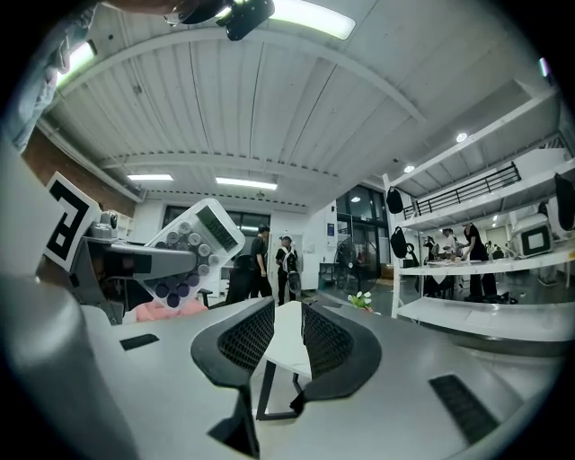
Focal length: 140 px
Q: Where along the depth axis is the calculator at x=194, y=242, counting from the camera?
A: The camera is 0.5 ft from the calculator at x=194, y=242.
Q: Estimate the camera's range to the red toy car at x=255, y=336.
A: I can't find the red toy car in this picture.
